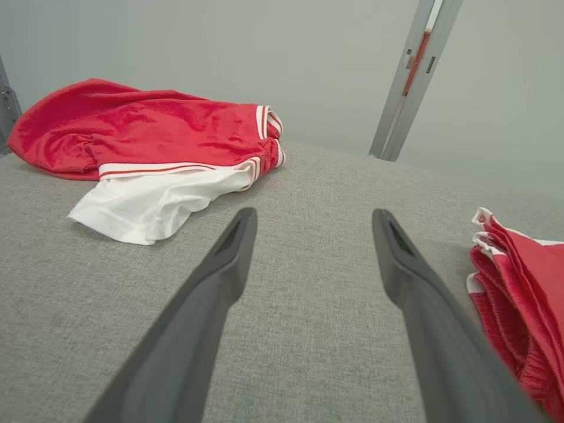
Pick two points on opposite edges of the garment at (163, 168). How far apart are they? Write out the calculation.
Physical size ≈ 24.4 cm
Edge pixels: (8, 144), (253, 182)
Size in the image = √((253 - 8)² + (182 - 144)²) = 248 px
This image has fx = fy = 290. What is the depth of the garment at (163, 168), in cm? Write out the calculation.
Depth = focal length × physical size / size in the image = 290 × 24.4 / 248 = 28.5 cm
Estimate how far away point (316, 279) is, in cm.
22.4
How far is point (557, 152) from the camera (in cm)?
71.3
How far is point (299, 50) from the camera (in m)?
0.64
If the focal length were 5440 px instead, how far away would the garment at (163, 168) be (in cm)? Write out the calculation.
Depth = focal length × physical size / size in the image = 5440 × 24.4 / 248 = 535.2 cm
